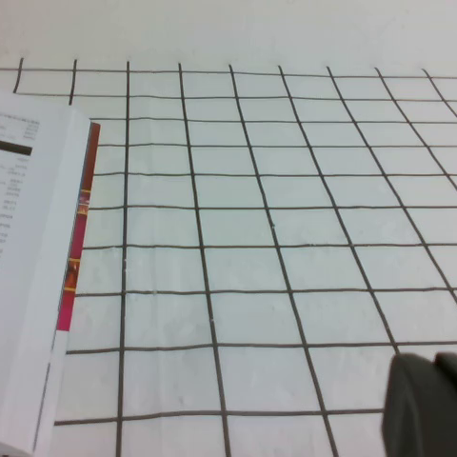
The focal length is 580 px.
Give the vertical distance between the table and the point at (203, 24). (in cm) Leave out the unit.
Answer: 3.7
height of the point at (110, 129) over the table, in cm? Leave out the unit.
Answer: 0.0
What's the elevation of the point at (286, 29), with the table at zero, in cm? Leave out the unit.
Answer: 3.7
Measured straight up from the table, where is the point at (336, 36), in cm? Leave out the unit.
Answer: 3.2
